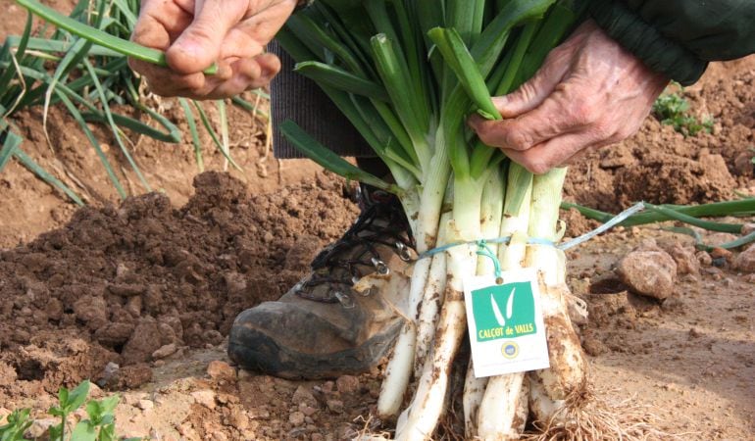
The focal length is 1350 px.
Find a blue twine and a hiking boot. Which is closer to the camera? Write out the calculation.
Blue twine: pixel (536, 239), depth: about 89.3 cm
Hiking boot: pixel (334, 303), depth: about 102.1 cm
Comparison: 89.3 < 102.1
Closer: blue twine
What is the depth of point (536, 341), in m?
0.862
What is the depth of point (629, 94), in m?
0.867
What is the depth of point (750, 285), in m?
1.169
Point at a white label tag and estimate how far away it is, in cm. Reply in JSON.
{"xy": [506, 323], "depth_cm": 86.7}
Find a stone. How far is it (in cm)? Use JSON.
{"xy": [648, 272], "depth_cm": 111.7}
